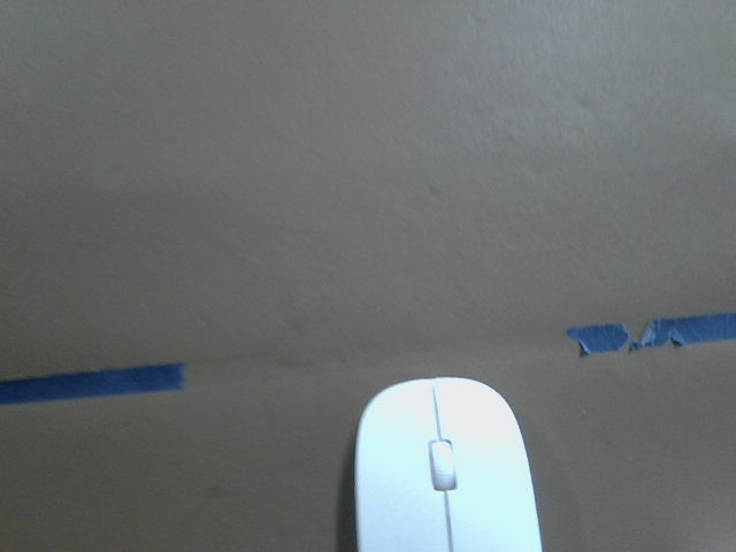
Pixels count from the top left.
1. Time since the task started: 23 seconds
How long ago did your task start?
23 seconds ago
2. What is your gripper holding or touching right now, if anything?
Your gripper's fingers aren't visible in this photo, so it can't be seen holding or touching anything.
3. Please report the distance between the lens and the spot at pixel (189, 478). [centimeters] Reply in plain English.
19.4 centimetres.
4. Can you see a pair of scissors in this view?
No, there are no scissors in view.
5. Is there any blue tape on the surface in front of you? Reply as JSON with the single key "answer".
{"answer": "yes"}
